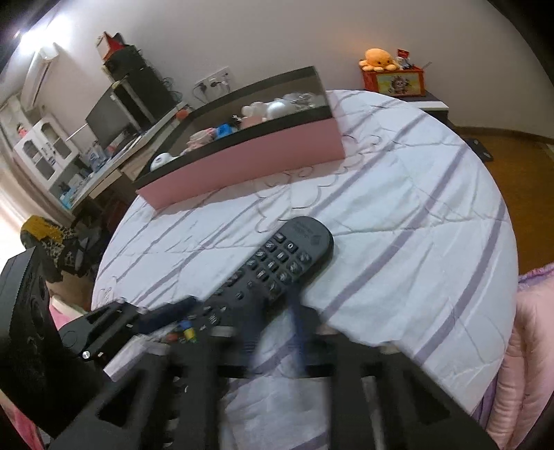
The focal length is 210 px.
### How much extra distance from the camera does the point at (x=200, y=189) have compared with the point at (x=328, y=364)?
Roughly 183 mm

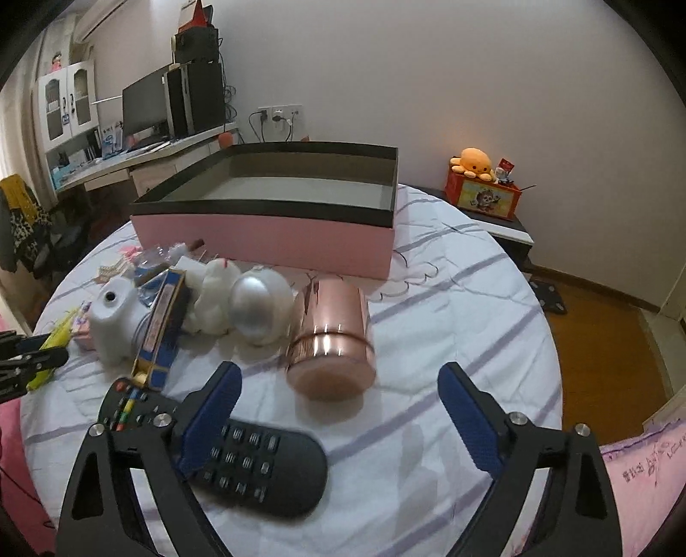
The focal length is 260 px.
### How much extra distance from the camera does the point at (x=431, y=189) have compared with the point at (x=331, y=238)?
Roughly 999 mm

